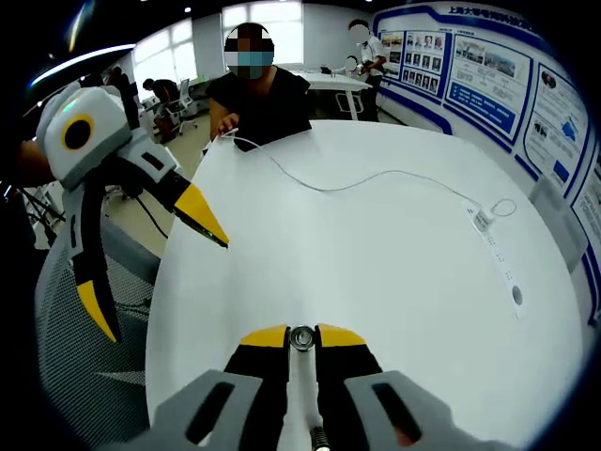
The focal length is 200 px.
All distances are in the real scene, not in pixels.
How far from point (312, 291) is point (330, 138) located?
1.407ft

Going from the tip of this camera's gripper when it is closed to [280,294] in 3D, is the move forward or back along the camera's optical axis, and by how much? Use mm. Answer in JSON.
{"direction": "forward", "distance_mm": 96}

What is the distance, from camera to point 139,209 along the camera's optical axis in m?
1.527

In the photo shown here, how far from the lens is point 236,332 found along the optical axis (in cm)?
19.0

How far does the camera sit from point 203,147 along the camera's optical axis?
2.322m

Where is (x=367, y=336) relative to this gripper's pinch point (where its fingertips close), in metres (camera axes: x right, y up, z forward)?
(0.065, -0.052, 0.061)

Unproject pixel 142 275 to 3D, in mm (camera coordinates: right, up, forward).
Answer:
(-246, -66, 223)

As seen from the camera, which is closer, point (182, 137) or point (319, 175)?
point (319, 175)

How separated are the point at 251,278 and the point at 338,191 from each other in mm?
212

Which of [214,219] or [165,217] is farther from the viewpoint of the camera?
[165,217]

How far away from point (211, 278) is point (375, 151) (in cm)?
45.6

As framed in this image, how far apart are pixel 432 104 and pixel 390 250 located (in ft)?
9.775

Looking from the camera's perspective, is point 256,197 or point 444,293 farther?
point 256,197

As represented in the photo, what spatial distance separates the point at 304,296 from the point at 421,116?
3.261 metres

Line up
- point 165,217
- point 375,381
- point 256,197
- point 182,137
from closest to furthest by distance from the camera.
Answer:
point 375,381, point 256,197, point 165,217, point 182,137

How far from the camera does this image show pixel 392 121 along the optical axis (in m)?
2.922

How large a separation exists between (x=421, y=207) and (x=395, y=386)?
34.7 centimetres

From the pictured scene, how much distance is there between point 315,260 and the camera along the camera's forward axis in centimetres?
25.2

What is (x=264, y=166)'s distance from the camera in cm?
39.9

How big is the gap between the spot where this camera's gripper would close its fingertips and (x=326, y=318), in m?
0.086

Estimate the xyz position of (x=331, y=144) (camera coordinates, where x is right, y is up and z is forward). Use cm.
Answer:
(6.9, 22.6, 47.0)

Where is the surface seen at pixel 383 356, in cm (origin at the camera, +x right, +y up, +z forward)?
(8.5, -13.3, 17.0)

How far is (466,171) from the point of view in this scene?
43.7cm

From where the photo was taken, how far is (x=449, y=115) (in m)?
1.681

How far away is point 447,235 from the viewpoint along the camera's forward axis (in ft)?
0.905

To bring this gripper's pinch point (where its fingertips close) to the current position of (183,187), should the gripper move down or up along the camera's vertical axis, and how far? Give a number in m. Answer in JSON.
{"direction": "up", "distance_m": 0.093}

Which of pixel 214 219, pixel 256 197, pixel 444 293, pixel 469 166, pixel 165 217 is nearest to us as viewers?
pixel 214 219
